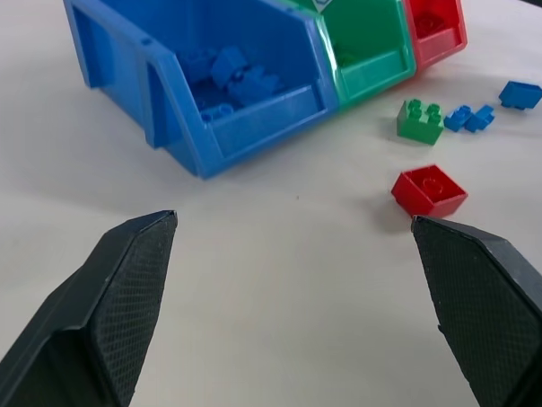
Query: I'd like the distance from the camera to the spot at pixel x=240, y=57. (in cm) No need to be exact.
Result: 28 centimetres
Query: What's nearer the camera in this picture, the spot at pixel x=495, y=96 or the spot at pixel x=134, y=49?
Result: The spot at pixel x=134, y=49
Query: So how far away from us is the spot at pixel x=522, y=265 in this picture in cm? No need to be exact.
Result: 7 centimetres
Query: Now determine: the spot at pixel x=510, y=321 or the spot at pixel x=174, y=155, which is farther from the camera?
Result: The spot at pixel x=174, y=155
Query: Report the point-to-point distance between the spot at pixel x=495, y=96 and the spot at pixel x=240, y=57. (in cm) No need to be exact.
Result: 28 centimetres
